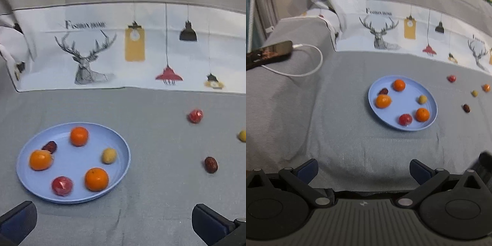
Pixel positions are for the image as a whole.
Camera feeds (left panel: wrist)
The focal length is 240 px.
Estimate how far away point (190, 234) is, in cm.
31.3
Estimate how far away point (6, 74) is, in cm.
59.2
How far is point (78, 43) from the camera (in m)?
0.699
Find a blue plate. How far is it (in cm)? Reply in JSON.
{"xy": [72, 197], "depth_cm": 36.6}
